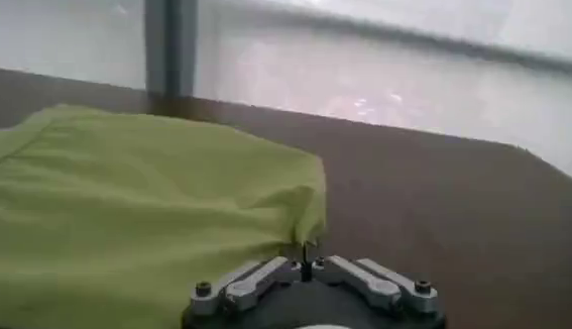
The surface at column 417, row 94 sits 72.5 cm from the camera.
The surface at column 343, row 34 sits 67.2 cm from the camera.
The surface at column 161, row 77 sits 71.2 cm from the camera.
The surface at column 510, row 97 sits 72.7 cm from the camera.
